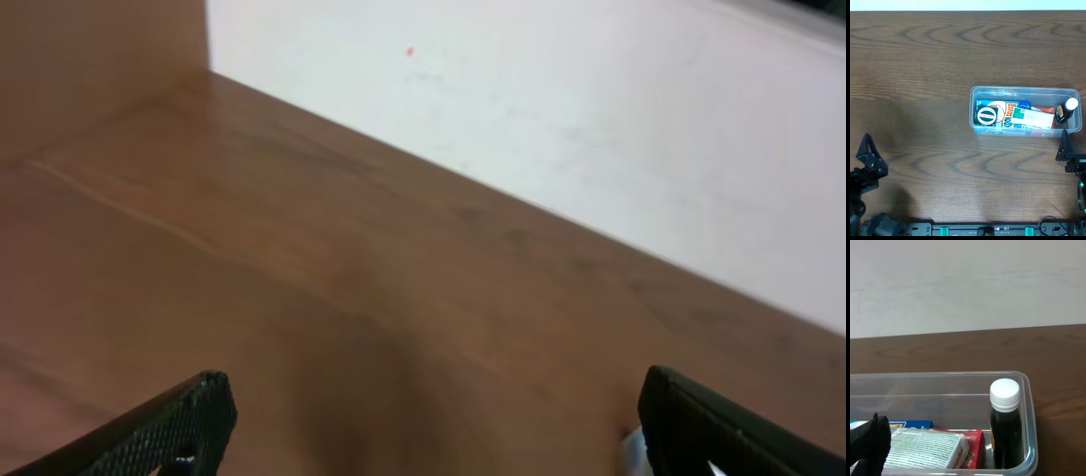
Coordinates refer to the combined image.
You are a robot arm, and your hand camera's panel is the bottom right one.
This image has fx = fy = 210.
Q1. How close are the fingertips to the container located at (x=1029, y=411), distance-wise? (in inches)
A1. 4.0 in

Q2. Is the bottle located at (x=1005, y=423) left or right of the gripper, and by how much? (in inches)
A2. Right by 0.4 in

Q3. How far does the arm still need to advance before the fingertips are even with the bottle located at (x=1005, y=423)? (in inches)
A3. 3.3 in

